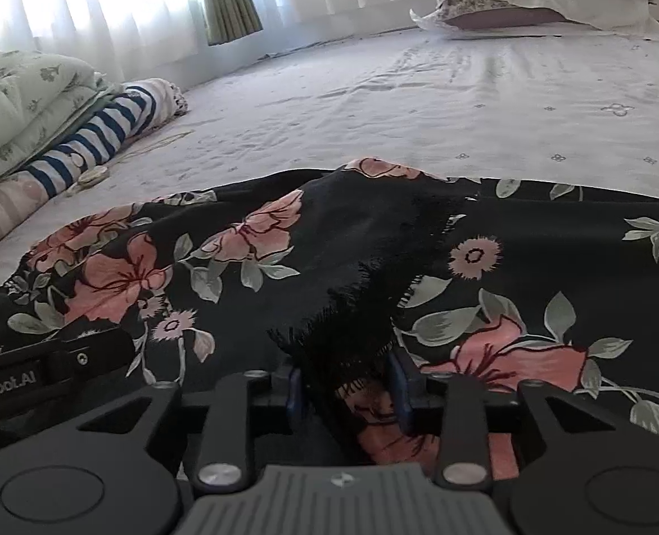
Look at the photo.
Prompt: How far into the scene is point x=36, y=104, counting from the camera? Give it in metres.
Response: 0.592

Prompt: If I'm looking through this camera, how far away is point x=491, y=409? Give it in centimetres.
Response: 8.1

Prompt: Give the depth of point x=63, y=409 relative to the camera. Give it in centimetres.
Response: 19.5

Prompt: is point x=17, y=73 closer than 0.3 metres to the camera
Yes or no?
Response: no

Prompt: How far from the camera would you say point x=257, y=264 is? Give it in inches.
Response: 10.3

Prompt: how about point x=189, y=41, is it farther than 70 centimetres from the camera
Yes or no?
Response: yes

